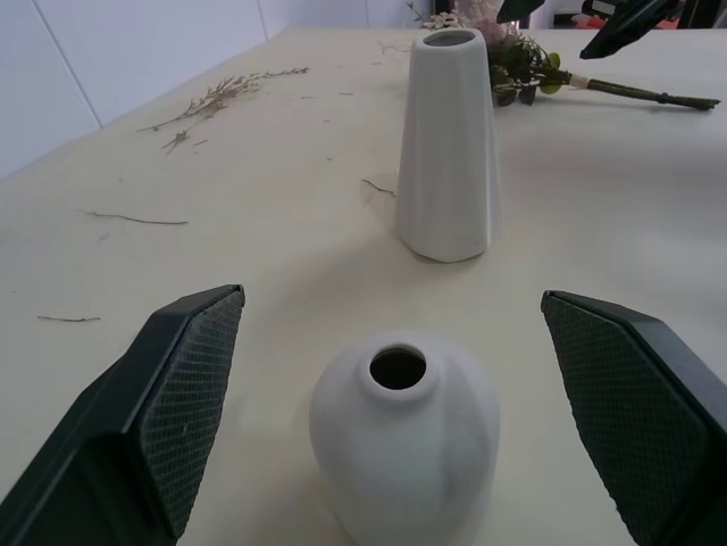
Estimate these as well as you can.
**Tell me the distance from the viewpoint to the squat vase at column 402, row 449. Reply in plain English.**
I'd say 0.124 m.

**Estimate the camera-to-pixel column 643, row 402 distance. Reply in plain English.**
Close to 0.069 m.

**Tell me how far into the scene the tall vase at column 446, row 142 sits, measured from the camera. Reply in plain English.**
Somewhere near 0.265 m.

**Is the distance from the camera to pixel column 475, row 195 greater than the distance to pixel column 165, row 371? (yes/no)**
Yes.

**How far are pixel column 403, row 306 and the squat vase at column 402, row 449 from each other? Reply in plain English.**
My estimate is 0.174 m.

